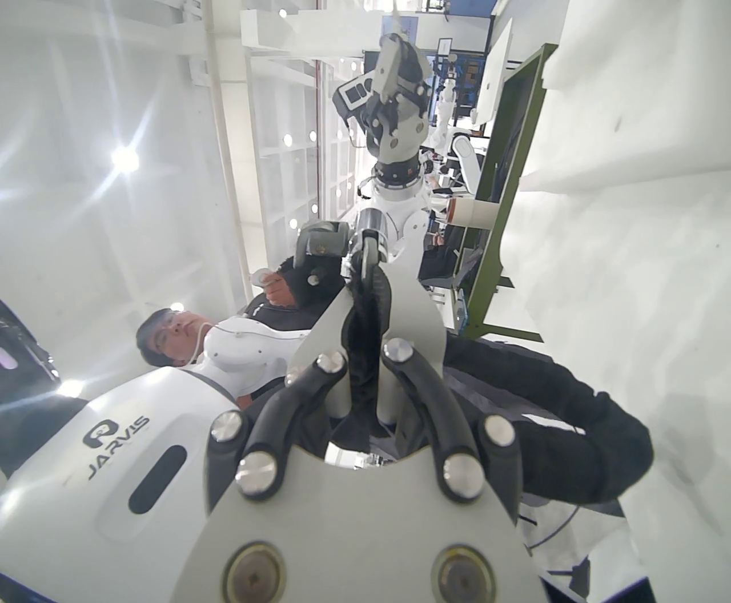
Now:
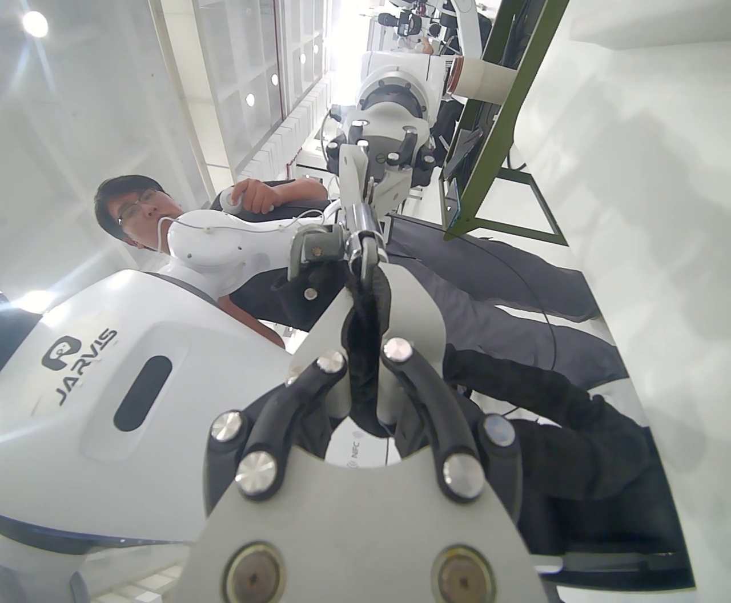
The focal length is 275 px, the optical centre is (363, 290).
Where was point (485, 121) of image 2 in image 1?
[483, 242]
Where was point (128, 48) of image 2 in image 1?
[200, 184]
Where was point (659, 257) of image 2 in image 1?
[614, 361]
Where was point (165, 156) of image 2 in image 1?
[215, 266]
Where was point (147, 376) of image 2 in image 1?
[164, 464]
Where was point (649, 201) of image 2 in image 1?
[599, 312]
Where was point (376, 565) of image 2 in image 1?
on the gripper
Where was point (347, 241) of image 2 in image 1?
moved
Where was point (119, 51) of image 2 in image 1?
[192, 186]
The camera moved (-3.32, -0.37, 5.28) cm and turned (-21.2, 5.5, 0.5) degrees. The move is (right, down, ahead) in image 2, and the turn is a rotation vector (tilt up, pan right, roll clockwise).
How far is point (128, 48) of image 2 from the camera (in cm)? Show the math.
Match in image 1: (200, 184)
Lens distortion: too large to triangulate
Depth by eye ≈ 317.6 cm
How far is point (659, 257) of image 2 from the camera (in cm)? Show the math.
Match in image 1: (614, 361)
Lens distortion: too large to triangulate
Depth by eye ≈ 18.9 cm
